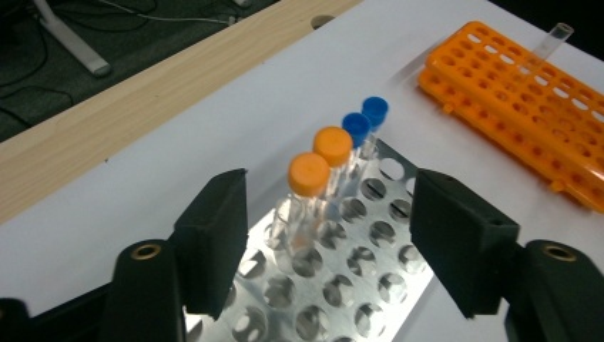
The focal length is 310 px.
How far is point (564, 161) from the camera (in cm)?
30.0
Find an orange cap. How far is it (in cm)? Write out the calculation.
Pixel: (309, 167)
Edges: (309, 153), (309, 195)
Size in pixels = 195 - 153 = 42 px
Actual size ≈ 2.2 cm
Distance = focal length × actual size / size in pixels = 310 × 2.2 / 42 = 16.2 cm
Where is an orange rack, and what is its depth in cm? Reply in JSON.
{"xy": [536, 110], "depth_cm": 31.9}
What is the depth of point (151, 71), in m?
0.367
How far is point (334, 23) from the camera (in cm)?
42.6
